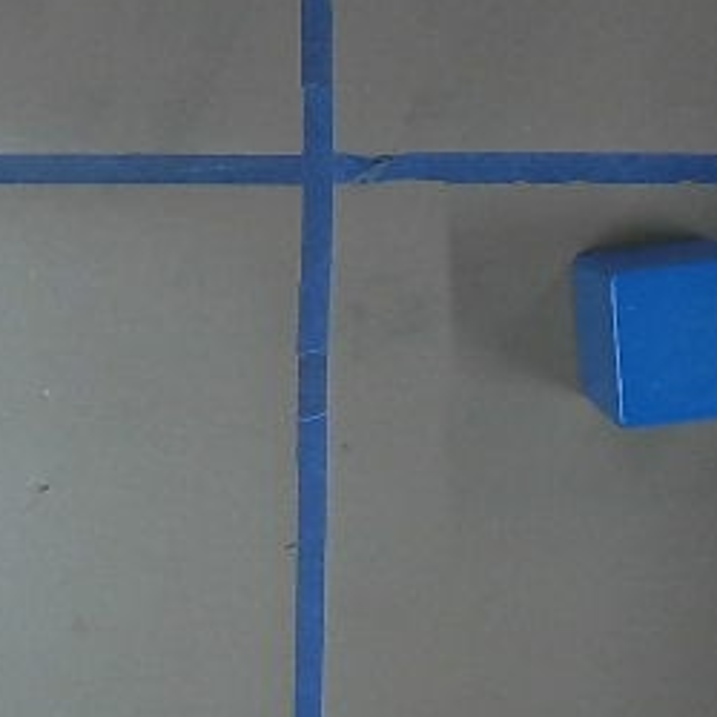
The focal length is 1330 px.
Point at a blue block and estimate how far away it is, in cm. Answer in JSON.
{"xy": [672, 316], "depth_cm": 40.5}
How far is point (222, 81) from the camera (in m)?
0.44
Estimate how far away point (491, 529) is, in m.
0.47
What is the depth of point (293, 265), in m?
0.45
